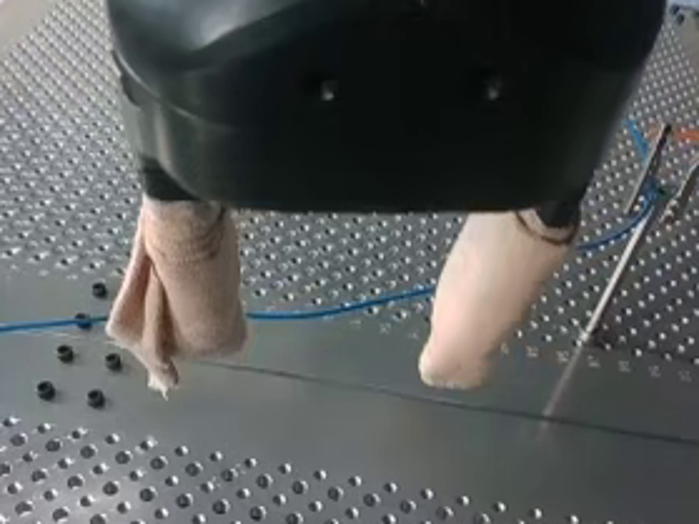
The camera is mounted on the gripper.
Q: Can you tell how far the perforated table at <261, 497> is from the camera?
A: Maybe 40.8 cm.
Q: please estimate depth for the surface at <600, 367>
A: Maybe 51.7 cm.
Q: What's the depth of the surface at <569, 452> in this frame?
A: Somewhere near 45.9 cm.
Q: Could you check if the surface at <71, 259> is closer to the camera than 100 cm? Reply YES or NO.
A: YES
Q: what is distance of the surface at <58, 477> to the camera
A: Approximately 40.0 cm.
Q: Let me know the depth of the surface at <610, 402>.
A: It's about 49.4 cm away.
